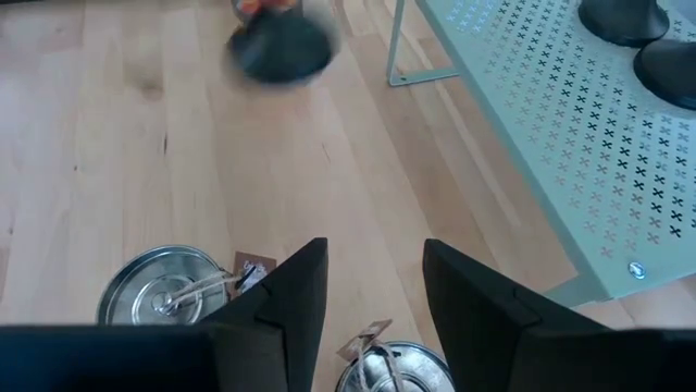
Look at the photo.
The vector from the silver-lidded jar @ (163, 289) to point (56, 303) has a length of 15.1 centimetres.
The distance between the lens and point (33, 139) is 37.2 centimetres.
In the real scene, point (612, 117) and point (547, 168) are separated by 7.6 centimetres, point to point.
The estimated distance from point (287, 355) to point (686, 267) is 24.1 centimetres.
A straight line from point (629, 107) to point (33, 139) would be 55.0 centimetres long.
